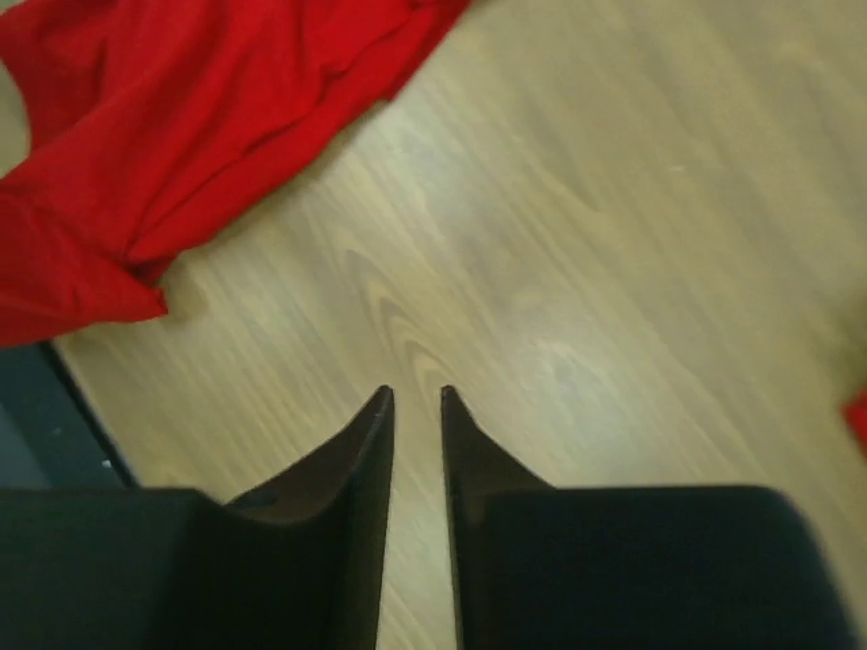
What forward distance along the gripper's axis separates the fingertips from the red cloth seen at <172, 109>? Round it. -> 20 cm
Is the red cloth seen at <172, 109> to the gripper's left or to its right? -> left
